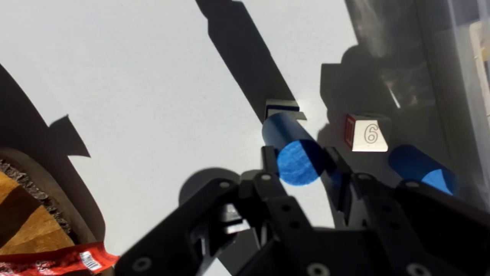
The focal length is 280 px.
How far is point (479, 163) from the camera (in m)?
0.212
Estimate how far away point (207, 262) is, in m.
0.104
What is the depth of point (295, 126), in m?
0.186
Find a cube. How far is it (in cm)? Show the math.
Location: (368, 125)
Opposite edges: (367, 113), (367, 151)
Span in the image = 151 - 113 = 38 px
Actual span ≈ 3.5 cm
Distance = focal length · actual span / span in the image = 280 · 3.5 / 38 = 25.8 cm
